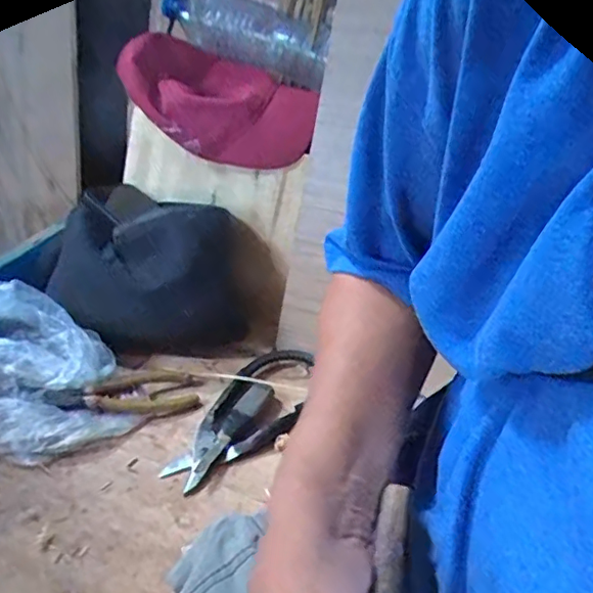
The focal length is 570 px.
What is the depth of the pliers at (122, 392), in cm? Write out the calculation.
Opposite edges: (42, 394), (199, 395)
Real size across the line of sight ≈ 16.0 cm
Size in the image = √((199 − 42)² + (395 − 394)²) = 157 px
Distance = focal length × real size ÷ size in the image = 570 × 16.0 ÷ 157 = 58.1 cm
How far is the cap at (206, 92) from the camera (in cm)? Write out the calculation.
Opposite edges: (116, 69), (311, 143)
Real size across the line of sight ≈ 27.5 cm
Size in the image = √((311 − 116)² + (143 − 69)²) = 209 px
Distance = focal length × real size ÷ size in the image = 570 × 27.5 ÷ 209 = 75.0 cm
